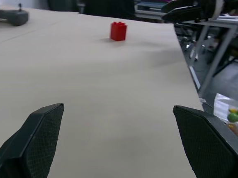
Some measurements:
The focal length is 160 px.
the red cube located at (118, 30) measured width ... 4 centimeters
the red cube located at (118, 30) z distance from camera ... 42 centimeters
